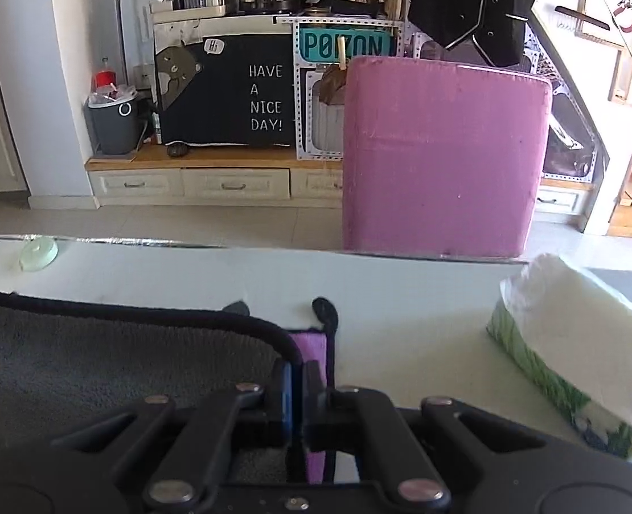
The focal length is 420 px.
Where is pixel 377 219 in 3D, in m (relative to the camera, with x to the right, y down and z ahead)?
(0.220, -0.136, 1.509)

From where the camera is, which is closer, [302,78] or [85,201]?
[302,78]

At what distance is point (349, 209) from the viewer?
5.020 feet

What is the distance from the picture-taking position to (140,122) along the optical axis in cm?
184.2

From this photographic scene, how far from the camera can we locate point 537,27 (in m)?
1.26

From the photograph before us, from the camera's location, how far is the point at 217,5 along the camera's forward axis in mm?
1428

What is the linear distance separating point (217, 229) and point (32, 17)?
4.269 ft

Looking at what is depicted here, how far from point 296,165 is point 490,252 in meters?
0.87

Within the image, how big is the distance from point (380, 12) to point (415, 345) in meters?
1.66

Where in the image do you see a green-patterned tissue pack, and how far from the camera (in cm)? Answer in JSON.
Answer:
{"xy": [586, 354], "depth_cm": 24.5}

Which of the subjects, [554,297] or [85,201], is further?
[85,201]

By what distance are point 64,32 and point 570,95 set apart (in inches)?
85.16

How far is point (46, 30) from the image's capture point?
1.35 meters

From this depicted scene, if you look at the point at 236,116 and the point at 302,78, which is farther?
the point at 236,116

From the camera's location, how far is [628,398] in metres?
0.21

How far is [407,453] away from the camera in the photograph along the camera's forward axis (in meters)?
0.07

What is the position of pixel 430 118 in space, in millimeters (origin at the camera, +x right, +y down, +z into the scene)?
(386, -464, 1331)

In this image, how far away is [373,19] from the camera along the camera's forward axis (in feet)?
4.49
